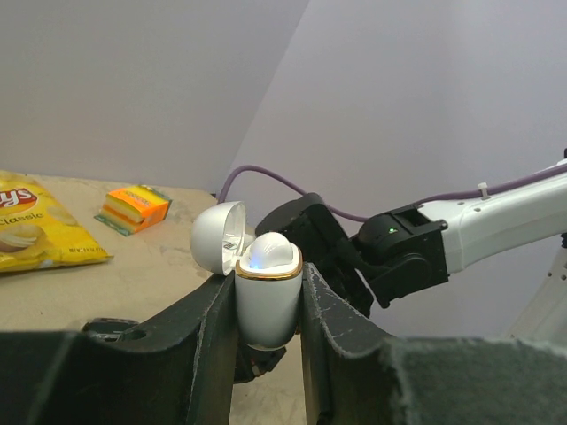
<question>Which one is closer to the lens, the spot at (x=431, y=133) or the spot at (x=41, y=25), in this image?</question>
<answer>The spot at (x=41, y=25)</answer>
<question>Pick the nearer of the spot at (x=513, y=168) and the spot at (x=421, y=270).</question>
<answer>The spot at (x=421, y=270)</answer>
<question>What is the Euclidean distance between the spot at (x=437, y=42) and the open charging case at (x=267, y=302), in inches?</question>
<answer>31.1 inches</answer>
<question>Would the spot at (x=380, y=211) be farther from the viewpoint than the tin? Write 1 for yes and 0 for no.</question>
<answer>The camera can't see the tin from here.</answer>
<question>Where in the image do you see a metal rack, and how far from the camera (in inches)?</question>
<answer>I can't tell, because I don't see any metal rack.</answer>
